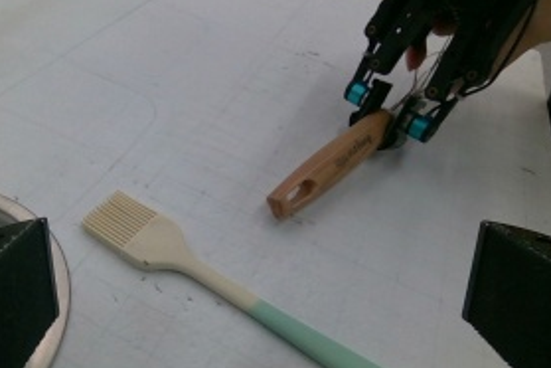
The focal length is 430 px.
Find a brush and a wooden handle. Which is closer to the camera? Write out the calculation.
Brush: at (143, 236), depth ≈ 21.8 cm
Wooden handle: at (352, 147), depth ≈ 26.8 cm
Depths: 21.8 < 26.8
Closer to the camera: brush
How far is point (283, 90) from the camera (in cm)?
34.0
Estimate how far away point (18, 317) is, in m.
0.081
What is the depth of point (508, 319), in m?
0.068
